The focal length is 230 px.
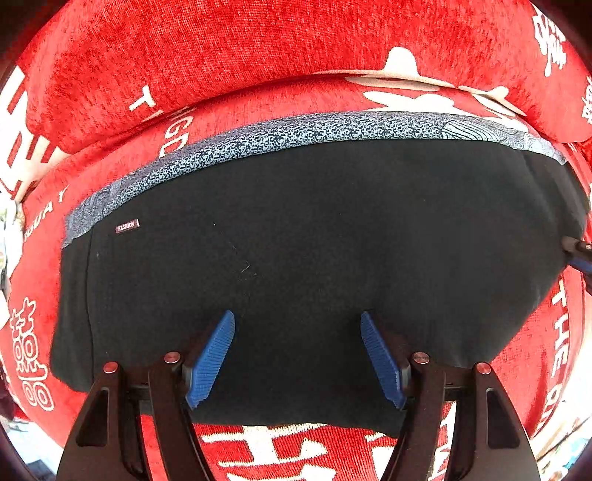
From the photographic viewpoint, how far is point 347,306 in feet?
0.389

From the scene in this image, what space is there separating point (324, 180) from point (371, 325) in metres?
0.094

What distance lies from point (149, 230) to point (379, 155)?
0.583ft

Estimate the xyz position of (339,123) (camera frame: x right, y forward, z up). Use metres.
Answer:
(0.033, 0.155, 0.099)

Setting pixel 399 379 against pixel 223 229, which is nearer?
pixel 399 379

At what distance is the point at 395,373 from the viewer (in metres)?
0.067

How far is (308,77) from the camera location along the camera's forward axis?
183mm

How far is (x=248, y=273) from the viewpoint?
129 millimetres

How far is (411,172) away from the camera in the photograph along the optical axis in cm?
14.4

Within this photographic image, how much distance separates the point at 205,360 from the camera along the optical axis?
75 millimetres

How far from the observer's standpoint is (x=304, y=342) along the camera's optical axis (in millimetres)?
113

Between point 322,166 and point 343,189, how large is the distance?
2.3 centimetres

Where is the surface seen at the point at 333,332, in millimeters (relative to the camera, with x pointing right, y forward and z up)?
(19, 114, -42)

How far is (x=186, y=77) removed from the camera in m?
0.147

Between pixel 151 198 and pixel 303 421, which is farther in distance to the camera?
pixel 151 198

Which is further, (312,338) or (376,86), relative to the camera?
(376,86)

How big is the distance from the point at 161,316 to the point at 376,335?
12.5 cm
